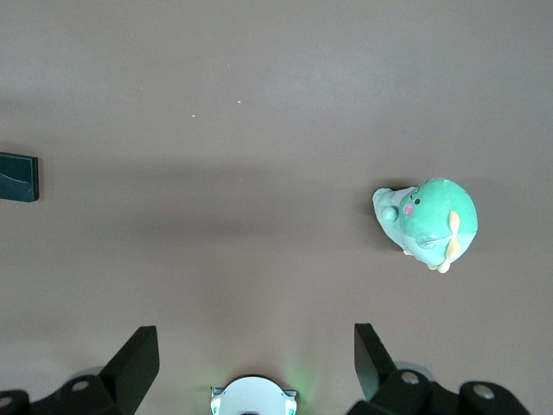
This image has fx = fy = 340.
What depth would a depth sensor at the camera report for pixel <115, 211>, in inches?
24.7
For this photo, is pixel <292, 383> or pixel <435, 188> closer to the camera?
pixel <435, 188>
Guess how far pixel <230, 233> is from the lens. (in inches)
25.0
